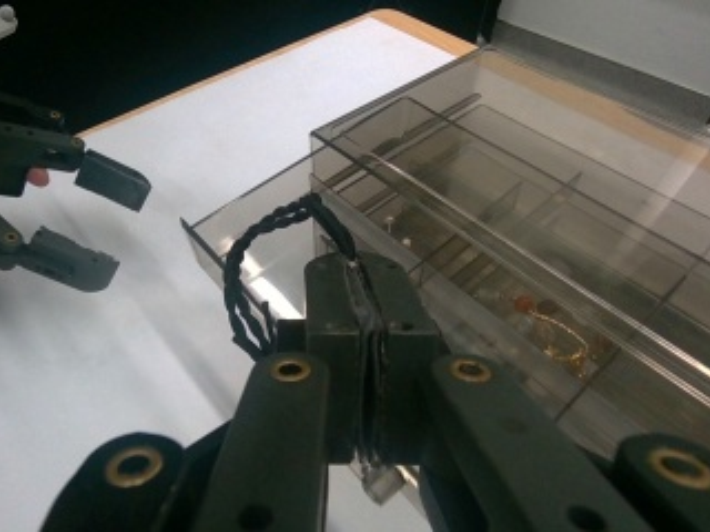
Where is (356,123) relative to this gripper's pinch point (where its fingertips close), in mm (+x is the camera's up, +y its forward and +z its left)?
(76, 123, -2)

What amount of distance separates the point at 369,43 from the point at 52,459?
452 millimetres

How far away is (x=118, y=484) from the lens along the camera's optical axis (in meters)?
0.051

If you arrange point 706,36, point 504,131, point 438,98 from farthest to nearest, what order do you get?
point 706,36, point 504,131, point 438,98

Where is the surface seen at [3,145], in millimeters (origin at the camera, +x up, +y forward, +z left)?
(64, 235, 184)

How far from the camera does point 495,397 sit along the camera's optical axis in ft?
0.221

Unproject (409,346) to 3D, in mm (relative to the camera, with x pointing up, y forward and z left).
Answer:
(-13, 79, -9)

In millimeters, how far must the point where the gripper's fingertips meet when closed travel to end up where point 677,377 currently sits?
110

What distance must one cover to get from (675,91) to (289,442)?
1.807 metres

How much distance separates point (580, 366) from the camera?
0.598 feet

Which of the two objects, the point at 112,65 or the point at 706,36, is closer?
the point at 112,65

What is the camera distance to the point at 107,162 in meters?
0.259

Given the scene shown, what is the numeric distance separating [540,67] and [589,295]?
0.162 metres

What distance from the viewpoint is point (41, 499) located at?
0.704 feet

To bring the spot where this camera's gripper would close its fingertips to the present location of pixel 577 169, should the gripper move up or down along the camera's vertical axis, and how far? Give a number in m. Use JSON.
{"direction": "up", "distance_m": 0.060}

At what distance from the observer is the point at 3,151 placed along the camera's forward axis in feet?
0.780

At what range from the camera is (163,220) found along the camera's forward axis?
330mm

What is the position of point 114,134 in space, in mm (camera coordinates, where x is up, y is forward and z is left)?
(113, 393, 206)

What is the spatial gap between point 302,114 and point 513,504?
1.310 feet

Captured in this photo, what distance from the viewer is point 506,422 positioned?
63 millimetres

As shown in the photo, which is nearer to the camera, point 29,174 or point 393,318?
point 393,318

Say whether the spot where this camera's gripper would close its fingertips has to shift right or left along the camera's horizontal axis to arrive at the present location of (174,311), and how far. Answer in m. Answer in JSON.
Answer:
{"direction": "left", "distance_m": 0.108}

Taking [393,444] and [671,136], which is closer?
[393,444]

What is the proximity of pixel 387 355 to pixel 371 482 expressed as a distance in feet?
0.280

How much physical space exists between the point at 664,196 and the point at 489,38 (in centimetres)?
177.0

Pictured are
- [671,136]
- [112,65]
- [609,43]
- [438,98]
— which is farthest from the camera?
[609,43]

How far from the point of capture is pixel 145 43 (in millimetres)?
587
